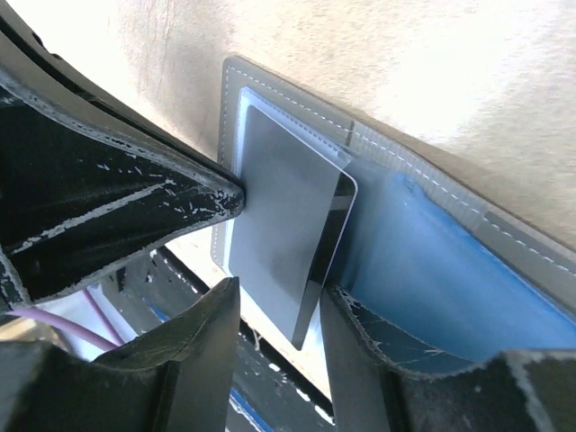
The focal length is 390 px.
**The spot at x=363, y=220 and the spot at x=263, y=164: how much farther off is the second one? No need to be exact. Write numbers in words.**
twenty-three millimetres

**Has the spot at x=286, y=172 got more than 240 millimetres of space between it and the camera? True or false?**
false

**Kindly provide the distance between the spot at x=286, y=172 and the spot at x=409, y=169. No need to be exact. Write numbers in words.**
forty-seven millimetres

